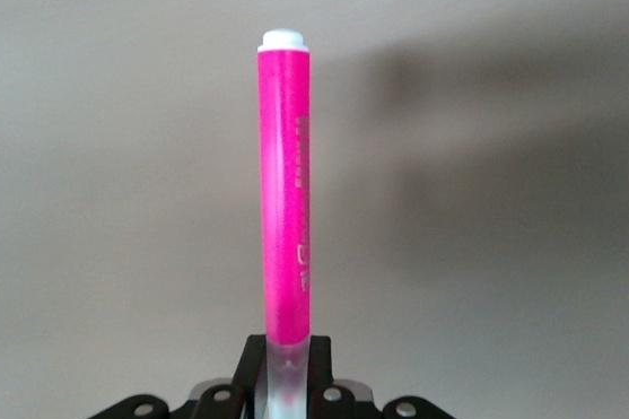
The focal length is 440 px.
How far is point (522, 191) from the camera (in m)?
0.224
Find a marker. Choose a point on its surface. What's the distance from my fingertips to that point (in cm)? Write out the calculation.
Where the fingertips would meet: pixel (287, 361), depth: about 16.4 cm
Marker: pixel (282, 55), depth: about 12.3 cm
Ahead = object depth - fingertip depth = 12.3 - 16.4 = -4.1 cm
Right of the fingertips: about 0.1 cm
Down from the fingertips: about -10.1 cm
Straight-line distance = sqrt(ahead^2 + right^2 + down^2) = sqrt((-4.1)^2 + 0.1^2 + (-10.1)^2) = 10.9 cm
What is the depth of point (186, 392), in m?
0.359
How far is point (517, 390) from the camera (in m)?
0.282
